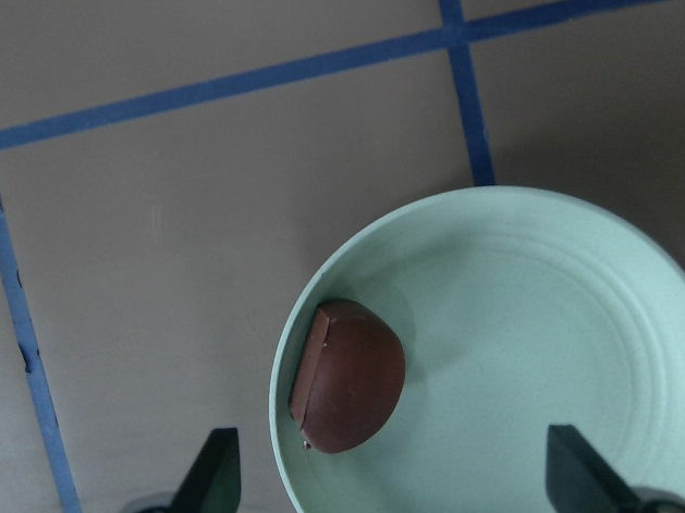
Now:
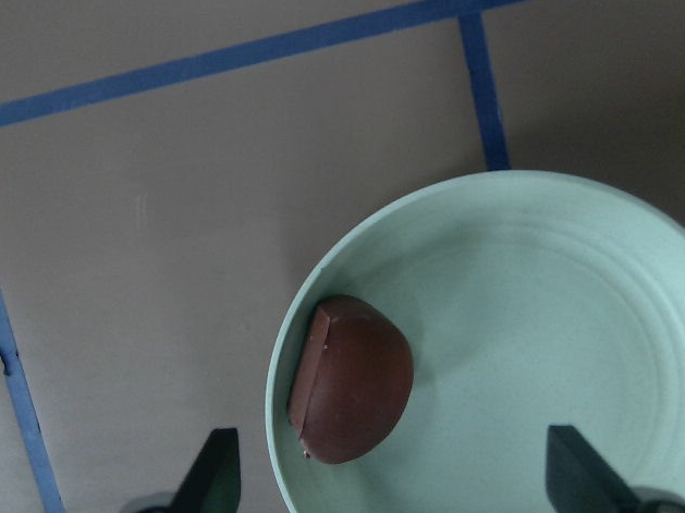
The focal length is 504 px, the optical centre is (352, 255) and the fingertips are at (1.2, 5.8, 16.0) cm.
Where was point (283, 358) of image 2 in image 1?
[286, 356]
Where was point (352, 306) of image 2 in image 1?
[349, 308]
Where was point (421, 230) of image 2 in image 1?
[414, 239]
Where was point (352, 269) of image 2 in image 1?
[350, 275]
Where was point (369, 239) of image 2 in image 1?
[365, 247]
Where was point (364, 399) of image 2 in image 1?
[359, 393]
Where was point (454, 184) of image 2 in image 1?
[443, 198]
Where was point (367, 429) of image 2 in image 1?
[362, 421]
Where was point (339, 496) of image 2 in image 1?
[336, 486]
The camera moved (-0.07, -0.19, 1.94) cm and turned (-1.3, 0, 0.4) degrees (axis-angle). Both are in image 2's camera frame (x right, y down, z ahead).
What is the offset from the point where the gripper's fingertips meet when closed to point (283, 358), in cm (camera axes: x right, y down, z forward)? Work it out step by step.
Same point in image 1: (286, 356)
Lens distortion: small
Without the rotation = (286, 356) rotated by (1.3, 0, -0.4) degrees = (287, 345)
Disparity in y = 345 - 358 = -13 px
Pixels from centre = 345 - 255 = 90 px
Depth = (focal length * move down - pixels from centre * move ahead) / disparity = (504 * (-0.19) - 90 * 1.94) / (-13) = (-95.76 - 174.6) / (-13) = -270.36 / (-13) = 20.8 cm
Right of the camera = (x - centre x) * depth / focal length = (283 - 352) * 20.8 / 504 = -2.8 cm
Down from the camera = (y - centre y) * depth / focal length = (358 - 255) * 20.8 / 504 = 4.3 cm
Offset = (right, down, depth) - fingertips = (-2.8, 4.3, 20.8) - (1.2, 5.8, 16.0) = (-4.0, -1.5, 4.8) cm
Between the fingers? no
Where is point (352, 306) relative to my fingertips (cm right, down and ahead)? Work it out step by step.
Same point in image 1: (349, 308)
Lens distortion: small, but the parallax is too slight for a reliable depth
Depth: about 19.9 cm
Right of the camera = (x - centre x) * depth / focal length = (352 - 352) * 19.9 / 504 = 0.0 cm
Down from the camera = (y - centre y) * depth / focal length = (306 - 255) * 19.9 / 504 = 2.0 cm
Offset = (right, down, depth) - fingertips = (0.0, 2.0, 19.9) - (1.2, 5.8, 16.0) = (-1.2, -3.8, 3.9) cm
Between the fingers? no
